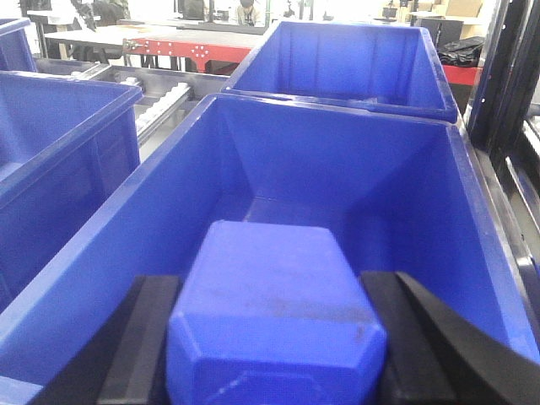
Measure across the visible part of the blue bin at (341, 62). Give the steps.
Physical span: about 36.2 cm
Opposite edges: (251, 50), (445, 76)
Span in the image = sqrt((445 - 251)^2 + (76 - 50)^2) = 196 px
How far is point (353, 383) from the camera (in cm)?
7.1
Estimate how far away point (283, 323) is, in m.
0.076
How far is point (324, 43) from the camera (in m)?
1.009
